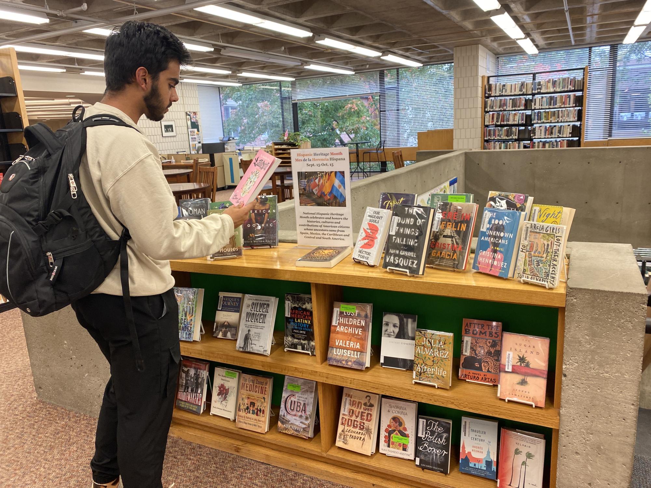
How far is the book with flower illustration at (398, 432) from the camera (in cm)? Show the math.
Opposite edges: (399, 399), (396, 457)
Real size ≈ 23.0 cm
Size in the image = √((399 - 396)² + (457 - 399)²) = 58 px
Focal length ≈ 460 px
Distance from the camera = focal length × real size / size in the image = 460 × 23.0 / 58 = 182.4 cm
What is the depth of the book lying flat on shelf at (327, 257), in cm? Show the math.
Opposite edges: (295, 264), (351, 247)
Real size ≈ 23.1 cm
Size in the image = √((351 - 295)² + (264 - 247)²) = 59 px
Distance from the camera = focal length × real size / size in the image = 460 × 23.1 / 59 = 180.1 cm
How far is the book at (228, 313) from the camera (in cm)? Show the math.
Opposite edges: (231, 292), (224, 338)
Real size ≈ 21.8 cm
Size in the image = √((231 - 224)² + (338 - 292)²) = 47 px
Distance from the camera = focal length × real size / size in the image = 460 × 21.8 / 47 = 213.4 cm
